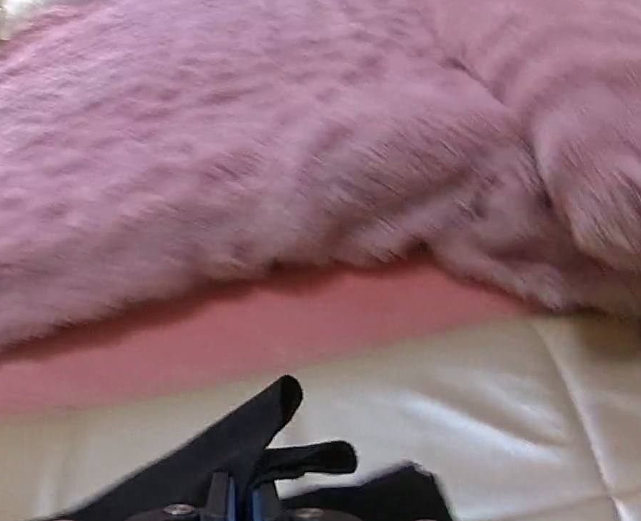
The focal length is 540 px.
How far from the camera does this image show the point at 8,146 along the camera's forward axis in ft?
2.409

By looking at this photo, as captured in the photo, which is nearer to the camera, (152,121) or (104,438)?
(104,438)

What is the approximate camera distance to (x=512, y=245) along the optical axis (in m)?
0.347

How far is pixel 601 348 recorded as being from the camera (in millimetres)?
335

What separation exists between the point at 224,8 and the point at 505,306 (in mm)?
960

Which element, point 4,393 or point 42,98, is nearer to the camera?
point 4,393

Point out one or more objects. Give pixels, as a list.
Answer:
- black pants (250, 442)

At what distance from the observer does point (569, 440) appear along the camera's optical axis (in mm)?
291

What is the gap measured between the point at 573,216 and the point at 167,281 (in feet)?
1.001

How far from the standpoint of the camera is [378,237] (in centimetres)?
40.0

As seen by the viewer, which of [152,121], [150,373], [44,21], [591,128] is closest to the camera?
[591,128]

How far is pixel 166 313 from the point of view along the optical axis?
44.0 cm

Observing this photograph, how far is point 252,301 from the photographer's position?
43.2 centimetres

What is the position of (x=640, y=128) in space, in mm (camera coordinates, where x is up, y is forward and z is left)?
(83, 257, -182)

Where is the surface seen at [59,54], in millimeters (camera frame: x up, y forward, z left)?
(565, 1185, 641)

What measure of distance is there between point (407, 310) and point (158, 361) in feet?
0.671

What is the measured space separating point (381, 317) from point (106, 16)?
4.601 ft

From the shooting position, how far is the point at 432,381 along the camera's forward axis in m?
0.349
